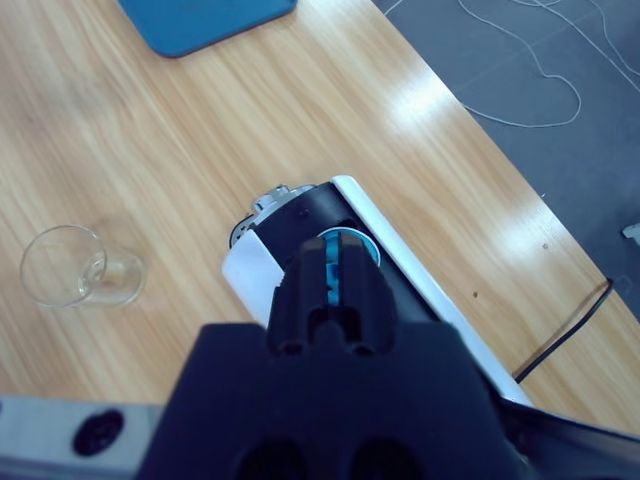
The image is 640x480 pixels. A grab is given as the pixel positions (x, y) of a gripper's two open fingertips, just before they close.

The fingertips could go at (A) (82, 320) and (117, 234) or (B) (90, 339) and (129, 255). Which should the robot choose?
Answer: A

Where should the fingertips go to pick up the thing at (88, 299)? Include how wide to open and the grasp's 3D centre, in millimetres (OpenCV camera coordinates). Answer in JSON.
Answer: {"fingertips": [[90, 318], [119, 235]], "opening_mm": 84, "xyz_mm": [-219, 21, 290]}

